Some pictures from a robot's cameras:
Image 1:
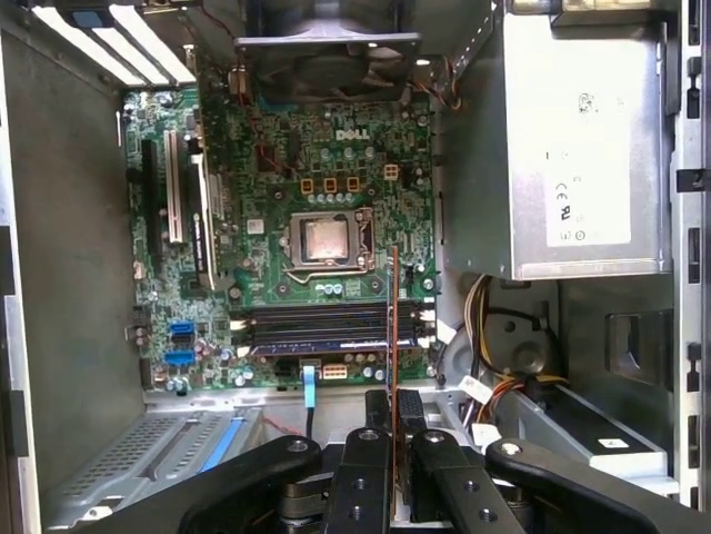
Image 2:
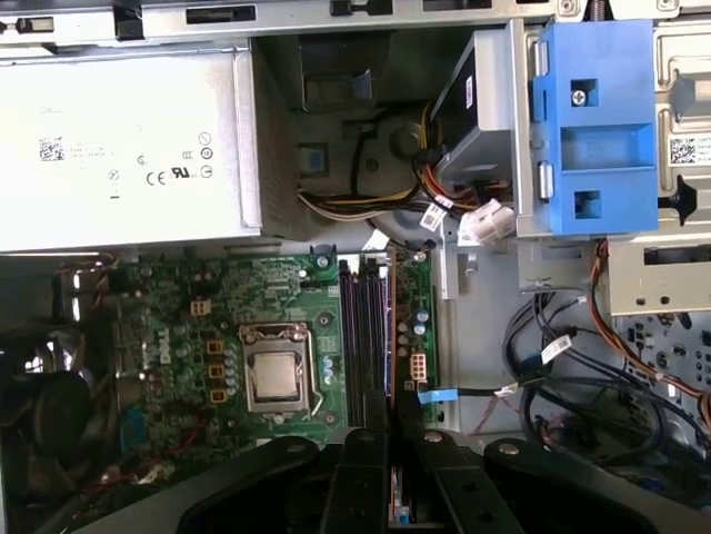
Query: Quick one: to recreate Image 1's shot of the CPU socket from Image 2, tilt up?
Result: no
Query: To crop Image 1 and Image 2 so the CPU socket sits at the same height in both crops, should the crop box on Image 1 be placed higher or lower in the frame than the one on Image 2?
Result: higher
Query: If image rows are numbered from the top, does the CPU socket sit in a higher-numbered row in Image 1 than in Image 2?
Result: no
